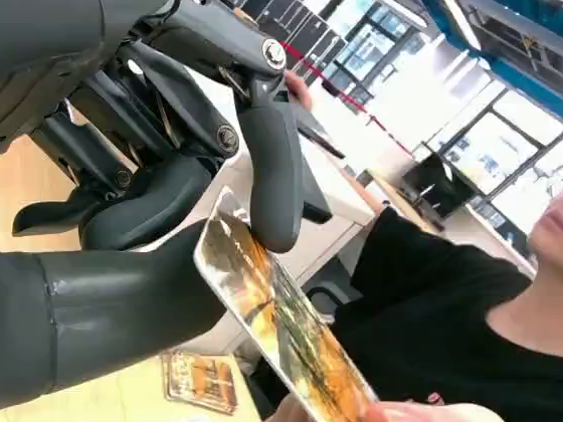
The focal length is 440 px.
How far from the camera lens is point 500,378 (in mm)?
501

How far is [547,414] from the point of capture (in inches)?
18.06

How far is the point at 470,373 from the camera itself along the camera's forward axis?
51.7 centimetres

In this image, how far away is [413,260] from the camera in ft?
2.145

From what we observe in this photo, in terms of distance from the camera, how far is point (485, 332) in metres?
0.537

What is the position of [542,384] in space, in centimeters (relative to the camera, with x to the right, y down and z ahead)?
(27.4, 18.3, 48.2)

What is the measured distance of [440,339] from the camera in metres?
0.558

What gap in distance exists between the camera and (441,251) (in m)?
0.649

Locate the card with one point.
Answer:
(277,326)

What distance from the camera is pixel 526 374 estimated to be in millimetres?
492
